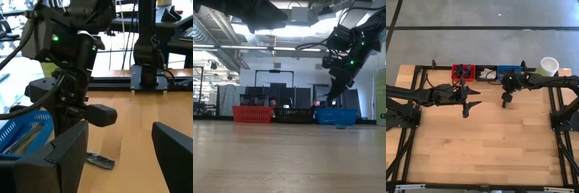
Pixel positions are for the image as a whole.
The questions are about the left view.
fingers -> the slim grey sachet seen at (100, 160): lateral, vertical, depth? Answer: You'd move 2.0 centimeters left, 21.0 centimeters down and 22.2 centimeters forward.
